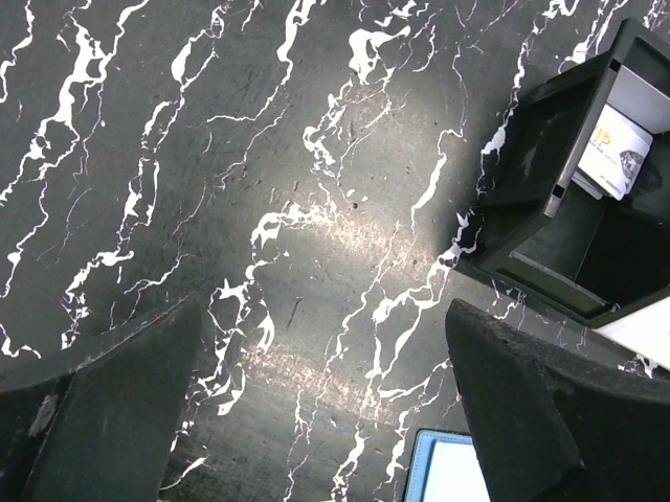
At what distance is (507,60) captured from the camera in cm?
32.5

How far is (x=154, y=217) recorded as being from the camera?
27.5 cm

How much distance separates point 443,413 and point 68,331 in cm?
28.0

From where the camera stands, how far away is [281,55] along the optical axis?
0.289 meters

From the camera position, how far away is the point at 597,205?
34.4 cm

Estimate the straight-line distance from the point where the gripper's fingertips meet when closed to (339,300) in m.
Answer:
0.156

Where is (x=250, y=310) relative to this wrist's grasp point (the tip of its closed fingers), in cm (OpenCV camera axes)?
(-5.3, 2.1, 14.2)

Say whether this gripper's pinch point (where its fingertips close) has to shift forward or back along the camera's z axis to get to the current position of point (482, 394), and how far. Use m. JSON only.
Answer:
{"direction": "back", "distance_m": 0.036}

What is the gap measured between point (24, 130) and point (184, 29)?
12.2cm

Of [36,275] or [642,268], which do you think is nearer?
[36,275]

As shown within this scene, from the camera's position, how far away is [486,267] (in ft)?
0.961

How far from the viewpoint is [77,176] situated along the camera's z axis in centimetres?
26.5

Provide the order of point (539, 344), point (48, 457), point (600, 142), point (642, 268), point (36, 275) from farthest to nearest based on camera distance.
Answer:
point (600, 142)
point (642, 268)
point (36, 275)
point (539, 344)
point (48, 457)

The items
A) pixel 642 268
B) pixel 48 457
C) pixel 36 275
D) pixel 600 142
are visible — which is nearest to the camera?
pixel 48 457

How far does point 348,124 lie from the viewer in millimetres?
300

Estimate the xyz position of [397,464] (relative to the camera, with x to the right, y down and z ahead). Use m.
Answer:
(0.054, 0.165, 0.319)

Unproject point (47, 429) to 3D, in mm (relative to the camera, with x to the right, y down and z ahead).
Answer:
(-47, 29, 68)

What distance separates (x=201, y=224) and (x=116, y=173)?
2.51 inches

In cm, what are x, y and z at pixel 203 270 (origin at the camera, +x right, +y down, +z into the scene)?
(-8.6, 1.1, 28.3)

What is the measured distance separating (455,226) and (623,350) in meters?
0.198

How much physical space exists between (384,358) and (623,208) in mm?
227

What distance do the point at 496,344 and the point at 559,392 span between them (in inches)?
1.09

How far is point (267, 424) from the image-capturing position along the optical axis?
297 millimetres

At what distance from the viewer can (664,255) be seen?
10.90 inches

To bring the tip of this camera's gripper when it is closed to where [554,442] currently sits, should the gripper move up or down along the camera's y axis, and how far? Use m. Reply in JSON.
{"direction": "down", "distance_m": 0.017}

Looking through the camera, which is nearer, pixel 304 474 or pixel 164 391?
pixel 164 391

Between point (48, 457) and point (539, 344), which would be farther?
point (539, 344)
